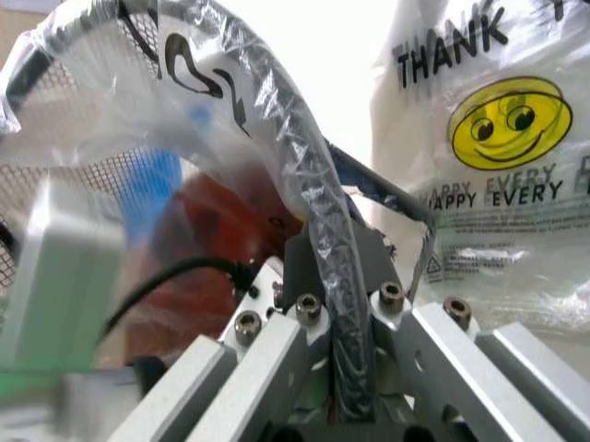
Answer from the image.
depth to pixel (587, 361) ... 33 cm
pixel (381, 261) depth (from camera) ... 11 cm
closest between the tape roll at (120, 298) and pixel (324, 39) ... not in frame
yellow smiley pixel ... (502, 122)
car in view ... N
